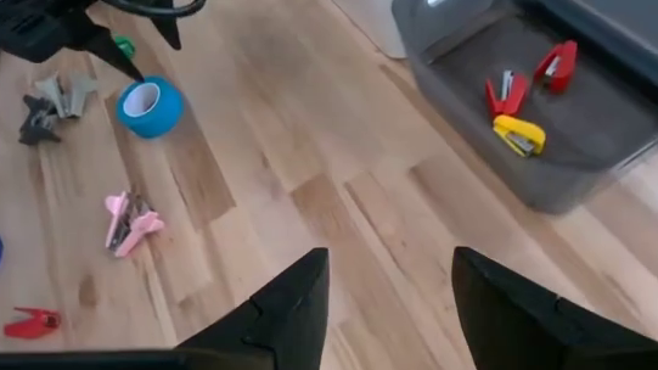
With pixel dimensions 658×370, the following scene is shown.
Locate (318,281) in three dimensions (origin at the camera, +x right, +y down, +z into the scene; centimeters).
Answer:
(-0.2, 2.1, 8.7)

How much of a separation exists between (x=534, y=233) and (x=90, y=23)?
0.380 m

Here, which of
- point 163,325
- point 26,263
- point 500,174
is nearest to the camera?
point 500,174

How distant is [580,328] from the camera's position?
0.194 ft

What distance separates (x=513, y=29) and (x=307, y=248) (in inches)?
10.51

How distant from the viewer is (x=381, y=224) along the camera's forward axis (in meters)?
0.306

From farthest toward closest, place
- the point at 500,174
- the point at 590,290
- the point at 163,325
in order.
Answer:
1. the point at 163,325
2. the point at 500,174
3. the point at 590,290

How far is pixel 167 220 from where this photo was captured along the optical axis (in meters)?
0.369

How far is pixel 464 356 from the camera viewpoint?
0.248 m

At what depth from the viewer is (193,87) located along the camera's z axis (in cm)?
44.0

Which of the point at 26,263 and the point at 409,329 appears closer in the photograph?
the point at 409,329

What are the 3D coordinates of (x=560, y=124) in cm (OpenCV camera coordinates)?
(18.0, -4.7, 29.4)

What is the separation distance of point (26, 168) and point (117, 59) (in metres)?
0.198

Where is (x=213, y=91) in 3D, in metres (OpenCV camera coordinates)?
(-0.120, -0.098, 0.427)

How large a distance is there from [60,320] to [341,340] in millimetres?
254

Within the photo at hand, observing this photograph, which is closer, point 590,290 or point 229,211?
point 590,290

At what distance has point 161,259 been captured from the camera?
0.352m

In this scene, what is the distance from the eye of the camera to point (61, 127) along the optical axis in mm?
473

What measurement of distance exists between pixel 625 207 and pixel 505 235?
83 millimetres

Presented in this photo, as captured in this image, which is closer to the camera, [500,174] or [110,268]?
[500,174]

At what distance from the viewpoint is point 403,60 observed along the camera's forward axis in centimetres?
37.1

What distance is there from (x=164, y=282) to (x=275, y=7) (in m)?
0.319

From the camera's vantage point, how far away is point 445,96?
0.991 feet
